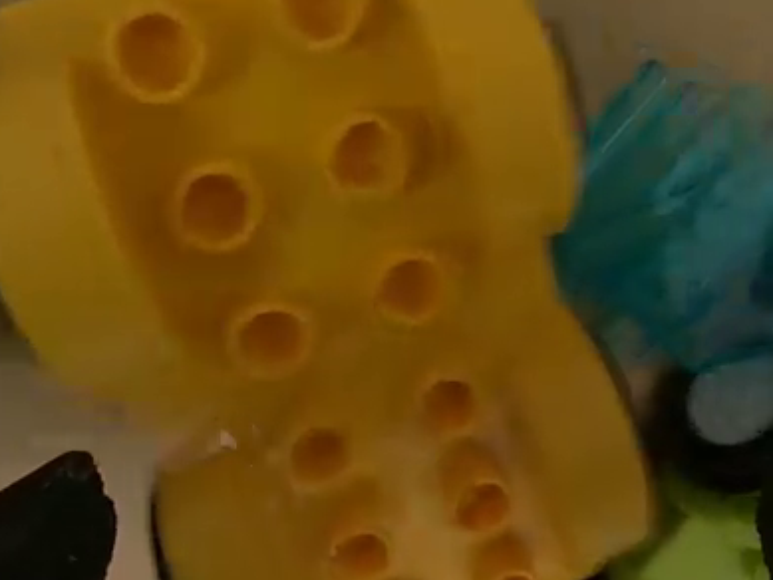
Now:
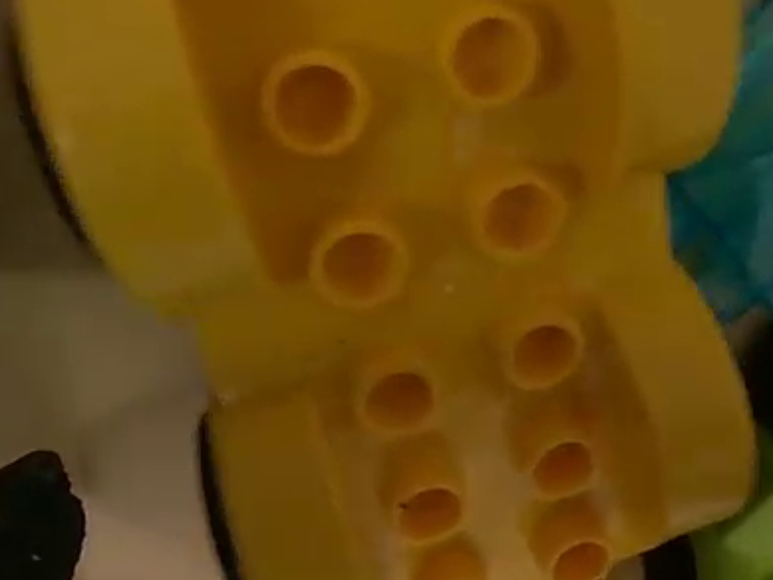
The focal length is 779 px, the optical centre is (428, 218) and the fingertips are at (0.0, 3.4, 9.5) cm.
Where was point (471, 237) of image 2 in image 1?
[369, 308]
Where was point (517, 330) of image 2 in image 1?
[422, 386]
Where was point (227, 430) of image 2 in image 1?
[169, 490]
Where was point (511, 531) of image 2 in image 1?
[440, 570]
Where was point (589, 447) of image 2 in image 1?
[502, 488]
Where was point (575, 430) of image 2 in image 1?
[488, 472]
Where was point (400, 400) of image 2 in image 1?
[318, 458]
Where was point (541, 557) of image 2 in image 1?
out of view
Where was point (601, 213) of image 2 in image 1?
[485, 278]
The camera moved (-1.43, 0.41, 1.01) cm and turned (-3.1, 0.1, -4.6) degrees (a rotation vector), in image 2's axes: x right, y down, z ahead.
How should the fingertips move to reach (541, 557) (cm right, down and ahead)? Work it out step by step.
Same point in image 1: out of view, so can't triangulate
Estimated depth ≈ 9.3 cm
Right of the camera = (x - centre x) * depth / focal length = (541 - 428) * 9.3 / 779 = 1.3 cm
Down from the camera = (y - centre y) * depth / focal length = (557 - 218) * 9.3 / 779 = 4.0 cm
Offset = (right, down, depth) - fingertips = (1.3, 4.0, 9.3) - (0.0, 3.4, 9.5) = (1.3, 0.6, -0.2) cm
Between the fingers? yes
